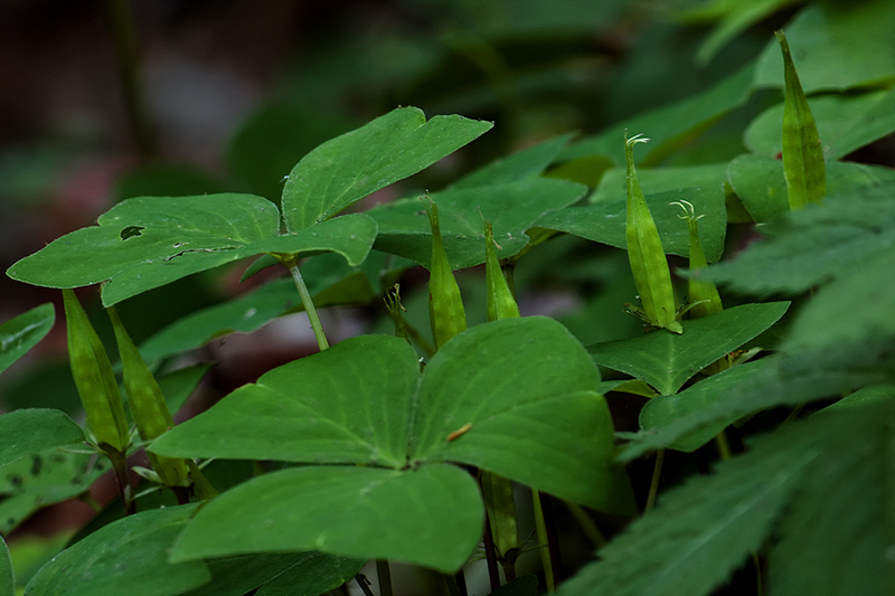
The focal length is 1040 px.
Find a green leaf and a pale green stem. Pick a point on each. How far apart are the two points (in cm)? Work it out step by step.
Green leaf: at (429, 412), depth ≈ 11.9 cm
Pale green stem: at (543, 542), depth ≈ 13.7 cm
Difference in the image plane ≈ 2.4 cm
Depth difference = 13.7 − 11.9 = 1.8 cm
Straight-line distance = √(difference in the image plane² + depth difference²) = √(2.4² + 1.8²) = 3.0 cm
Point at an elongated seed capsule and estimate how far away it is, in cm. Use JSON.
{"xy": [647, 253], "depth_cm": 13.3}
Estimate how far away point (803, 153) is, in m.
0.137
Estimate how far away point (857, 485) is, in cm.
9.6
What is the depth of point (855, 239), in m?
0.097
